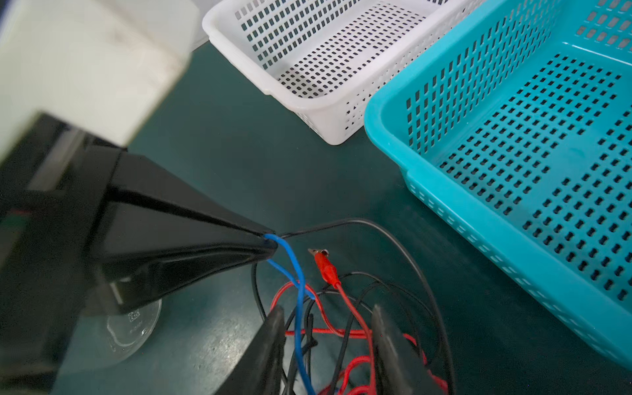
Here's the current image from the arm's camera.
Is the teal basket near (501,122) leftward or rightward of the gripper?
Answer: Right
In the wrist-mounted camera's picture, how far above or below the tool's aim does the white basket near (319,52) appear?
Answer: Up 11.4 centimeters
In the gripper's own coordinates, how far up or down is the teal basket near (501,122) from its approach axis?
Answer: Up 3.8 centimeters
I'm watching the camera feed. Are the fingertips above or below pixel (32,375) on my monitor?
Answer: Above
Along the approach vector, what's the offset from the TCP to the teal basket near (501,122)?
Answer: 19.7 centimeters
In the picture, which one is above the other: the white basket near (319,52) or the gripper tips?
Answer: The white basket near (319,52)
